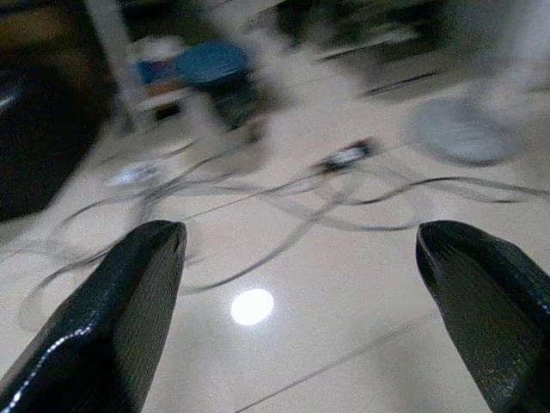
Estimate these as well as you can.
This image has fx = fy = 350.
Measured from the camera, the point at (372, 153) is 47.3in away.
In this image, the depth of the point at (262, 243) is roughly 38.7in.
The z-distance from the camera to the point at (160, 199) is 44.2in.
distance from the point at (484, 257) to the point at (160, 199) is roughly 44.4in
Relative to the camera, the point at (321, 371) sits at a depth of 30.6in.
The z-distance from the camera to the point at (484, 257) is 2.9in.
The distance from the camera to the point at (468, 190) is 41.9in.
